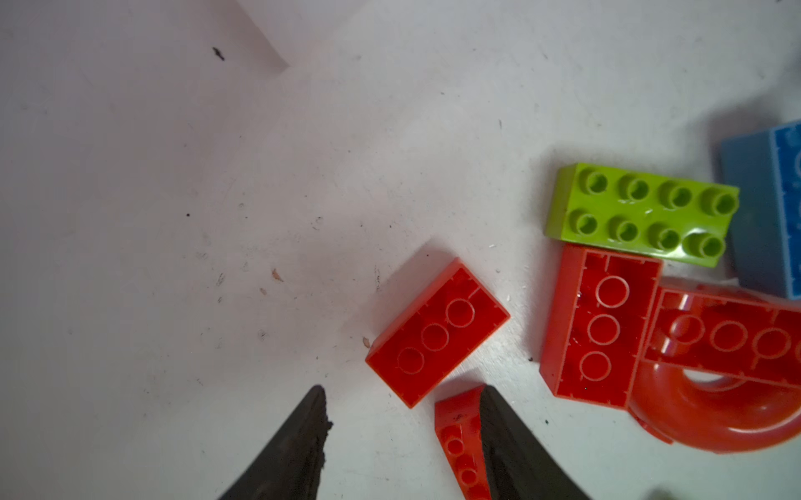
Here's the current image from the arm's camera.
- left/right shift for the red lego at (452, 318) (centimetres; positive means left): -2.4
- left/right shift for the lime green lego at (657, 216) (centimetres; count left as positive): -10.7
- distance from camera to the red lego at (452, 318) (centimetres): 13.3
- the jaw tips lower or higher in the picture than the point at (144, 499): higher
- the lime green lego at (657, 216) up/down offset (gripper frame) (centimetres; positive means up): 4.5
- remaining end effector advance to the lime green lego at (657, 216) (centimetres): 4.7
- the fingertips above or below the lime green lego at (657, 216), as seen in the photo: below
